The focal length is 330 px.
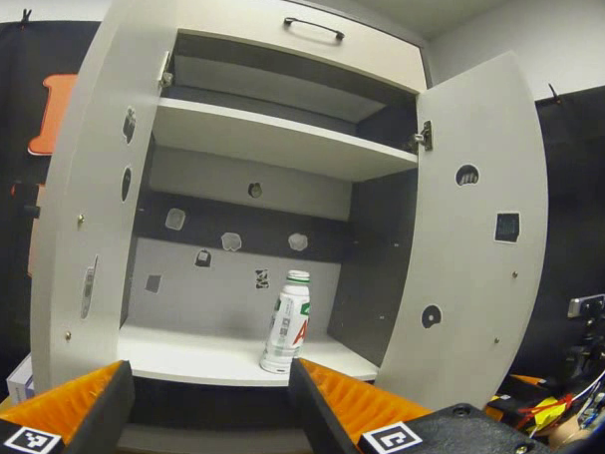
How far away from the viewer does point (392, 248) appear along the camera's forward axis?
61.6 centimetres

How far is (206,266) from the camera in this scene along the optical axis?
2.231 feet

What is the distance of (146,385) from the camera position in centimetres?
60.7

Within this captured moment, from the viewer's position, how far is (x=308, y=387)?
4.86 inches

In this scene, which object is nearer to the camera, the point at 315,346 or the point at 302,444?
the point at 302,444

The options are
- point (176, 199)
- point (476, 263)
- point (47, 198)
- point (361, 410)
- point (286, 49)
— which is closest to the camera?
point (361, 410)

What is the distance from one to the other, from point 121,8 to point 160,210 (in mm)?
549

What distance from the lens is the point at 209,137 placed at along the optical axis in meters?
0.557

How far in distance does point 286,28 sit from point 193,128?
27.4 centimetres

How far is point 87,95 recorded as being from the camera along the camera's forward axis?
0.468 feet

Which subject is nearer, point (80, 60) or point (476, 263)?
point (476, 263)

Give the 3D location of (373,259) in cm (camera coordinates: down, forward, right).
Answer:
(7.9, 67.5, 15.5)

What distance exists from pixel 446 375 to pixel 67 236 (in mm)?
498

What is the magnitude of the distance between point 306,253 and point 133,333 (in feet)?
1.441

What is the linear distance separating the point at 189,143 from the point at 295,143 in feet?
0.751

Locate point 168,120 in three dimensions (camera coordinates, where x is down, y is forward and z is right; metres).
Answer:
(-0.205, 0.471, -0.216)

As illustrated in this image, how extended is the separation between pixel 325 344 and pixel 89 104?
712 millimetres

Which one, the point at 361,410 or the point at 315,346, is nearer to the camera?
the point at 361,410

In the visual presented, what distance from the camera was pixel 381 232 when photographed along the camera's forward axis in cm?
66.3

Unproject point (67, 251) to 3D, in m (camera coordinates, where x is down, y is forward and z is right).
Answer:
(0.020, 0.157, -0.142)

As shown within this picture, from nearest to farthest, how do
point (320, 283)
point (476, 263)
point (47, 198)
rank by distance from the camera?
point (47, 198)
point (476, 263)
point (320, 283)

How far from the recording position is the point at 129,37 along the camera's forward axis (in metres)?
0.178

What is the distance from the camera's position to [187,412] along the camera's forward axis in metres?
0.555
